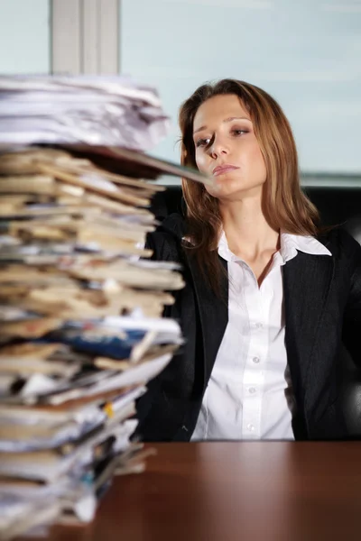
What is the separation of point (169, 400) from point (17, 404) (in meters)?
1.09

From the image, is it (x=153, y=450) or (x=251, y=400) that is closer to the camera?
(x=153, y=450)

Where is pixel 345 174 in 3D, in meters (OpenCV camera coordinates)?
(0.55, -0.32, 2.32)

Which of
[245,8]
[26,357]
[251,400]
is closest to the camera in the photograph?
[26,357]

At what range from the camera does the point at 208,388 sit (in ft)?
5.43

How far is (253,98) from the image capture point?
71.7 inches

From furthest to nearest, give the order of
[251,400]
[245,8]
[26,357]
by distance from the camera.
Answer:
[245,8] → [251,400] → [26,357]

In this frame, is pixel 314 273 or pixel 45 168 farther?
pixel 314 273

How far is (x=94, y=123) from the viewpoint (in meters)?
0.63

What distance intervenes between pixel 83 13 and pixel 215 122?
0.77 meters

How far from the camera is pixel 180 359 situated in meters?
1.61

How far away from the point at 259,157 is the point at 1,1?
3.57 ft

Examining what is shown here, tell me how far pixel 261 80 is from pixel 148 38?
40 centimetres

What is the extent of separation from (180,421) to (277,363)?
27 cm

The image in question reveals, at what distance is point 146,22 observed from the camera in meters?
2.29

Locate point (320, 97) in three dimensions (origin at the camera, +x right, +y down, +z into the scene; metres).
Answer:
(0.47, -0.58, 2.31)

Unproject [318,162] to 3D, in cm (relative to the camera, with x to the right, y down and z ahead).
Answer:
(46, -36, 230)

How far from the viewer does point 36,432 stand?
0.55 metres

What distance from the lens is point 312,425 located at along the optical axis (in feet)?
5.25

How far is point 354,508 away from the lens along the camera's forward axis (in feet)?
2.20

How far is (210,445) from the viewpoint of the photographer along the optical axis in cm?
91

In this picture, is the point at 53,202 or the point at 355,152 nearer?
the point at 53,202

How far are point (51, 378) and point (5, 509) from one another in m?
0.11
